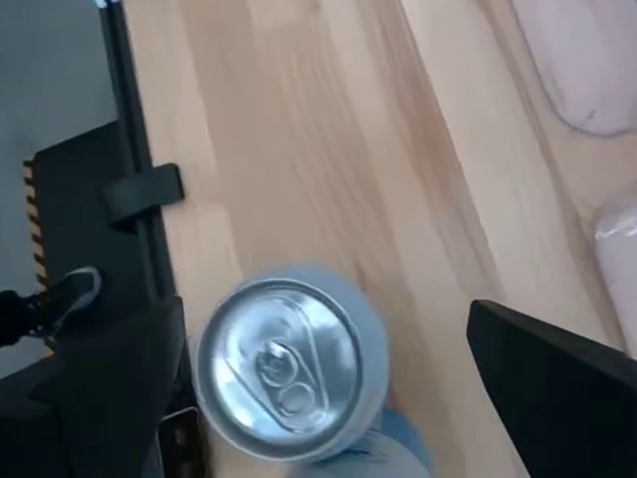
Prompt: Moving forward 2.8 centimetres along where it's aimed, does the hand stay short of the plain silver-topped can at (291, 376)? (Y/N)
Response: N.

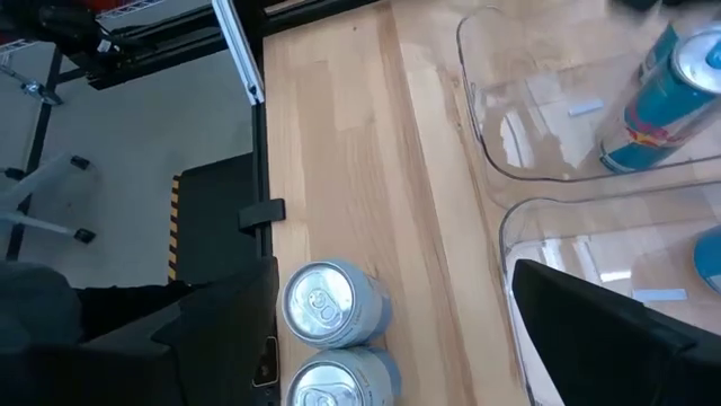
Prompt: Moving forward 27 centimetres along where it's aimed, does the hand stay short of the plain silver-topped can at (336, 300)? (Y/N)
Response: N.

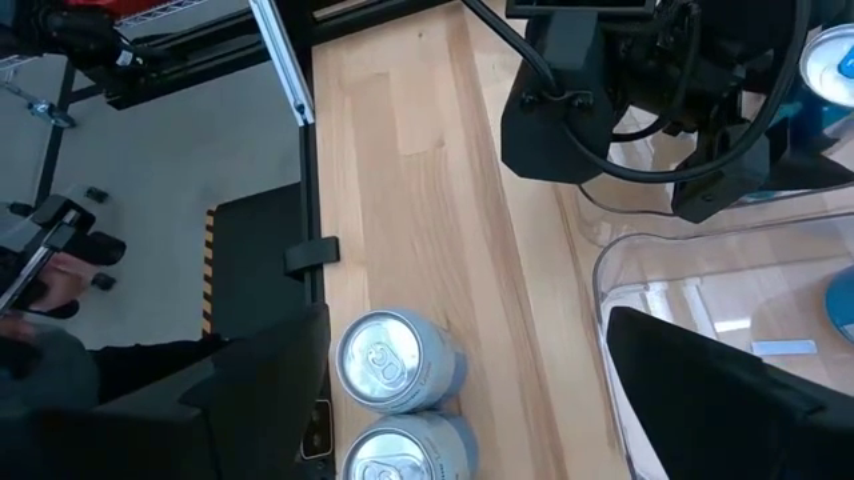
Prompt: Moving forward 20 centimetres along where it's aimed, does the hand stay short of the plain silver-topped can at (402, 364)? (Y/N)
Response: N.

